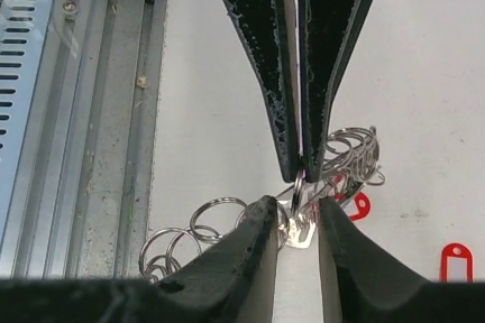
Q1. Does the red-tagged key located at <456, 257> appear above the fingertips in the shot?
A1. No.

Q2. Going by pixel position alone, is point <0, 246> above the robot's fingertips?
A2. No.

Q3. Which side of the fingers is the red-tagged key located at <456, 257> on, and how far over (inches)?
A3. Close to 4.6 inches to the right.

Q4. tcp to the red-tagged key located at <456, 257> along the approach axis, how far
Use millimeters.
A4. 68 millimeters in the pointing direction.

